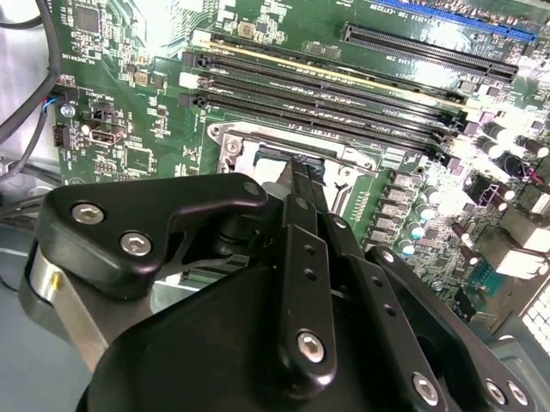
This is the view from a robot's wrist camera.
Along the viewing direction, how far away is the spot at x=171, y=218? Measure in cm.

8.4cm

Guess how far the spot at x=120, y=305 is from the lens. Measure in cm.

7.0cm

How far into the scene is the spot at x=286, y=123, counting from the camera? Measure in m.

0.195m

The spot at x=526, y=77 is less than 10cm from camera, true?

no

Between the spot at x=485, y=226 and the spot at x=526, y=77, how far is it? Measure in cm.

9.3cm

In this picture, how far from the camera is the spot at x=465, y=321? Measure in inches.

9.4in

